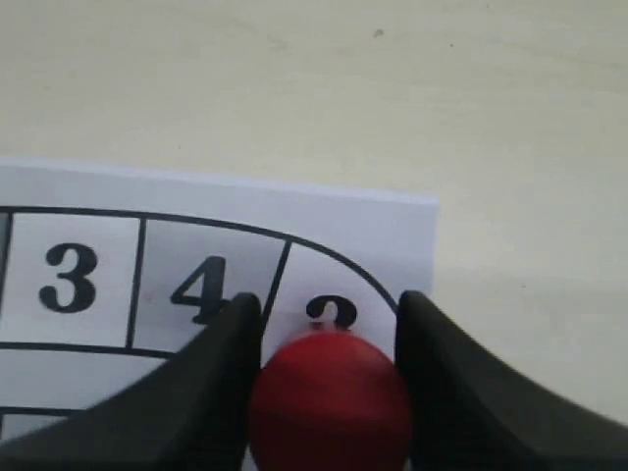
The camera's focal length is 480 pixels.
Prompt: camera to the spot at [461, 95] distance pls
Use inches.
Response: The depth is 7.0 inches.

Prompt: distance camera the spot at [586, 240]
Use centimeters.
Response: I'd estimate 17.2 centimeters.

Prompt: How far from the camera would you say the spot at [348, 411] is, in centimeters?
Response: Roughly 9.9 centimeters.

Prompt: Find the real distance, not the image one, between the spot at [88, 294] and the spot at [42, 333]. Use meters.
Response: It's about 0.019 meters.

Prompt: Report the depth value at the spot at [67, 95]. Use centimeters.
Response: I'd say 17.5 centimeters.

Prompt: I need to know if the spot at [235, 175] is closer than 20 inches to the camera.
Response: yes

